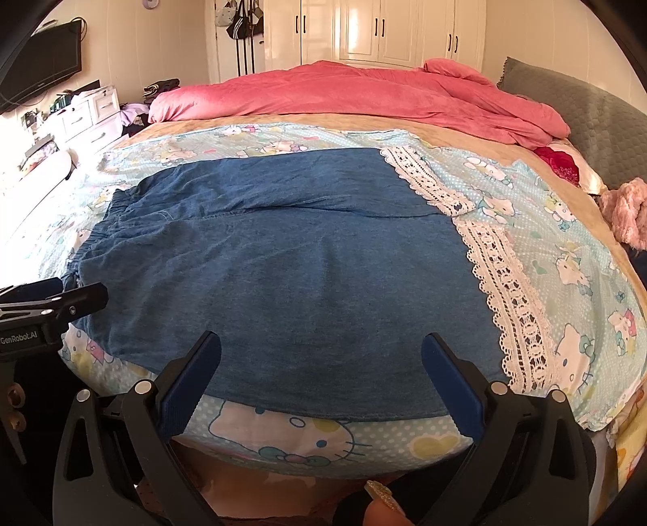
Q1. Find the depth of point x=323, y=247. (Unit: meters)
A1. 0.226

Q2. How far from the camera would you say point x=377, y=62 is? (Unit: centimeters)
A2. 188.3

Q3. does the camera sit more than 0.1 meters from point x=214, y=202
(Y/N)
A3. Y

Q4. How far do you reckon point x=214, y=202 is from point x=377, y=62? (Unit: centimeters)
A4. 268.7

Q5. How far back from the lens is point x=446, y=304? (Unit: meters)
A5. 0.177

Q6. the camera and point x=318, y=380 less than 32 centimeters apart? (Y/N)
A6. Y

